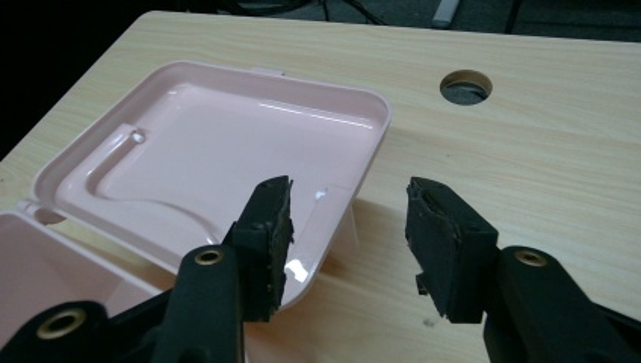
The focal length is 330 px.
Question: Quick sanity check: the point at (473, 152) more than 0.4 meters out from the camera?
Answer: No.

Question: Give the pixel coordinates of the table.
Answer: (386, 221)

